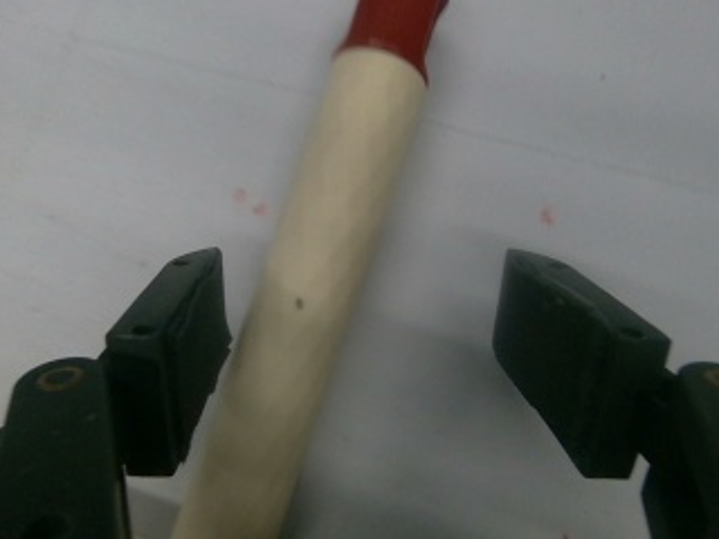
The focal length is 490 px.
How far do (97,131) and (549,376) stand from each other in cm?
12.3

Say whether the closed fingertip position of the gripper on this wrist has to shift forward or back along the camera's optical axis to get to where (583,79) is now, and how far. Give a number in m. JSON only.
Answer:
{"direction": "forward", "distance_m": 0.020}

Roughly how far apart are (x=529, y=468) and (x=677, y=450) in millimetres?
55

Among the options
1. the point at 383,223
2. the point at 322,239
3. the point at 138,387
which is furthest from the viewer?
the point at 383,223

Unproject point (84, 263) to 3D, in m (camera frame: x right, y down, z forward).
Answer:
(-0.070, -0.001, 0.119)

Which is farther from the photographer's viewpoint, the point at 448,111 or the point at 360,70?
the point at 448,111

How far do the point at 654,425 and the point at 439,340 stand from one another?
0.06 meters

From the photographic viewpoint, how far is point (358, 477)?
11.2 centimetres

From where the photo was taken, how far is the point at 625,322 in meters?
0.07

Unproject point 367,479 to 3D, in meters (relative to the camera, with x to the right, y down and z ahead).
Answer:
(0.002, 0.048, 0.112)

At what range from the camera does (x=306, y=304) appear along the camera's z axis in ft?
0.34

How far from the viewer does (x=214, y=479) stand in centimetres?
10.0

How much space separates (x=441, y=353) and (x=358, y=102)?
61 mm

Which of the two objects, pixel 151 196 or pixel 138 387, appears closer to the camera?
pixel 138 387

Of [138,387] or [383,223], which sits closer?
[138,387]

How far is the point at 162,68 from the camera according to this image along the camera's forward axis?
0.13 m

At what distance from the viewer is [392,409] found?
4.55 inches

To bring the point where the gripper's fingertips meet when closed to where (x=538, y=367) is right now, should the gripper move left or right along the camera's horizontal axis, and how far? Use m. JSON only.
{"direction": "right", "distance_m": 0.029}

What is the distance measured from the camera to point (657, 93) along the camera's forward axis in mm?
133

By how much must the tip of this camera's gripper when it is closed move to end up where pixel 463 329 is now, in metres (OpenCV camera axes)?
(0.025, 0.008, 0.007)

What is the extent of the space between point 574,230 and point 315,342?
0.232ft

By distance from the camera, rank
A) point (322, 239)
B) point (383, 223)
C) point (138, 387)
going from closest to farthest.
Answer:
point (138, 387) → point (322, 239) → point (383, 223)

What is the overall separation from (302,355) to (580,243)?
7.4 centimetres

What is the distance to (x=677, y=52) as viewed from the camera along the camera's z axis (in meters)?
0.14

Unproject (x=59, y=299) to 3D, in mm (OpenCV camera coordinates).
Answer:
(-76, 8, 117)

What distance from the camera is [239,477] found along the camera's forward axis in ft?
0.33

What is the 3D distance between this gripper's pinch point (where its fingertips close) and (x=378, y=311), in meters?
0.009
